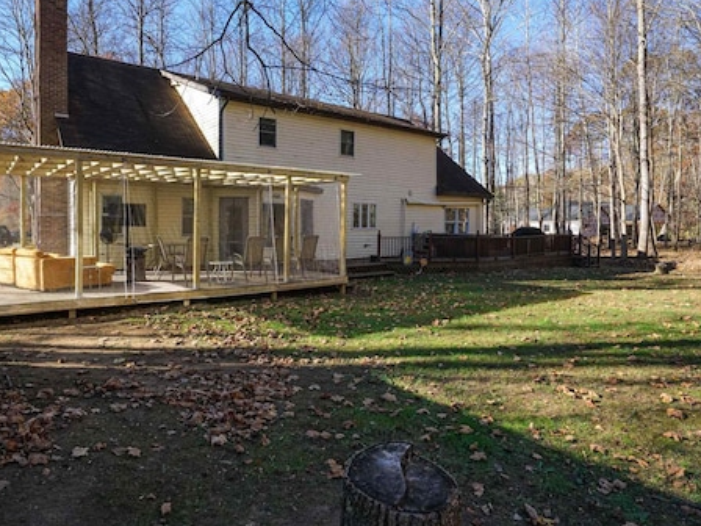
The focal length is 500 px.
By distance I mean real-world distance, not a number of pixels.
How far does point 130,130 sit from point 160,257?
470cm

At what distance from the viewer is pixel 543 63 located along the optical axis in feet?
96.1

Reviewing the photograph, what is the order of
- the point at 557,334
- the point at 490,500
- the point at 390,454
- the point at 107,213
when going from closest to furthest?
the point at 390,454, the point at 490,500, the point at 557,334, the point at 107,213

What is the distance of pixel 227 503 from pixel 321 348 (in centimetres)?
422

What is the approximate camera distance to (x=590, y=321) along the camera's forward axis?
945 cm

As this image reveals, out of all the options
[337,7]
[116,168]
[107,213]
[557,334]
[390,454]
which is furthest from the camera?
[107,213]

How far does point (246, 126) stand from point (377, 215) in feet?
23.0

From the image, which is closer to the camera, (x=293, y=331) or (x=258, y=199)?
(x=293, y=331)

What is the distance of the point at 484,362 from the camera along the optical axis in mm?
6839

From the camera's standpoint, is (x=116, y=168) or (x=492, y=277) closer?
(x=116, y=168)

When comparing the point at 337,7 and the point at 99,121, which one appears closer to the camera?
the point at 337,7

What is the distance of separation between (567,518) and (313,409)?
2396mm

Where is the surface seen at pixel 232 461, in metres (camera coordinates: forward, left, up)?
(3.98, 0.94, -1.56)

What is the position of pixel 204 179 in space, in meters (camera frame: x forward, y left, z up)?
(13.95, 4.20, 2.40)

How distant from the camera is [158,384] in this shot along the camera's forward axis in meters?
5.65

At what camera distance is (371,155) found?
2113 centimetres

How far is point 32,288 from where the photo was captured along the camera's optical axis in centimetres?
999

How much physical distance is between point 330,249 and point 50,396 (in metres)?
11.2

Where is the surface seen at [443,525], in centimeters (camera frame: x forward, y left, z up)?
(203, -35, -100)

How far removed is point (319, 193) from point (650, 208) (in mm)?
15294

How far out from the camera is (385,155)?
2169 centimetres

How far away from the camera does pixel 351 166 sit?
20380mm

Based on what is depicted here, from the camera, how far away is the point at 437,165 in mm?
25713
